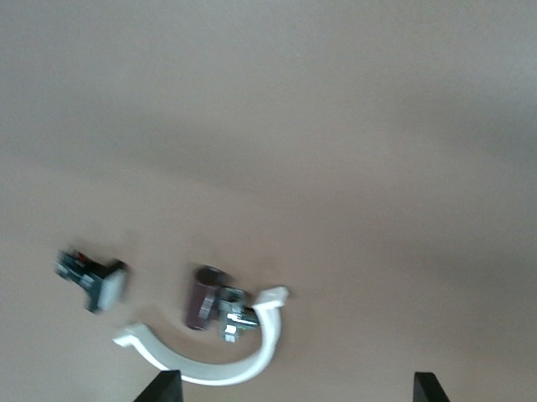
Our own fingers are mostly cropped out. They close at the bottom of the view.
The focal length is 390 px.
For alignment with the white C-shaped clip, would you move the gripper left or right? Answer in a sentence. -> I'm going with left.
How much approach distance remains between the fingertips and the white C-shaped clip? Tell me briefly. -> 10.6 inches in the pointing direction.
